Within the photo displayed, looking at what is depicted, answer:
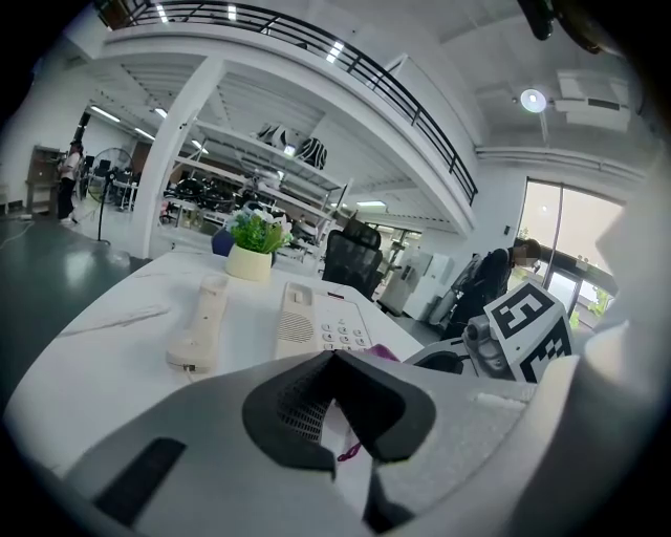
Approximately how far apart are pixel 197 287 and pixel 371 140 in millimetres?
2365

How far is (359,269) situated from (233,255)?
1032 mm

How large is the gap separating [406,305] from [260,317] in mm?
4098

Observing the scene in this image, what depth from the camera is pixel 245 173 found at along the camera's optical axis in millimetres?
4885

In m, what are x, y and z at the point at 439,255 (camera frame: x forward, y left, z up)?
(3.371, -2.574, 0.350)

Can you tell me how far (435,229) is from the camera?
12.429ft

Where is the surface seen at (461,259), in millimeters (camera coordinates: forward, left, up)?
(3076, -2998, 241)

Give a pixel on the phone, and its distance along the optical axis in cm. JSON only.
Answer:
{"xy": [321, 327], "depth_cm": 23.6}

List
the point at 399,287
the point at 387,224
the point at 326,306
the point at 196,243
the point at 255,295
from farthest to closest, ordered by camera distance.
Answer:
the point at 387,224
the point at 399,287
the point at 196,243
the point at 255,295
the point at 326,306

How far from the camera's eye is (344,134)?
2.067 metres

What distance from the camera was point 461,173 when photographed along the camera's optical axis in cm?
257.9

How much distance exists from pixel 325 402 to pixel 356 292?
2.009 feet

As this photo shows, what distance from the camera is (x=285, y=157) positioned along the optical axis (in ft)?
4.742

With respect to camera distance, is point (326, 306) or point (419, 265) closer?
point (326, 306)

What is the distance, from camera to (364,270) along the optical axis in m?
1.305

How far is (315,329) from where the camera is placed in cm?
22.7

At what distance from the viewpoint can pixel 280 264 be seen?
6.733 ft

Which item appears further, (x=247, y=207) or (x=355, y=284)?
(x=247, y=207)
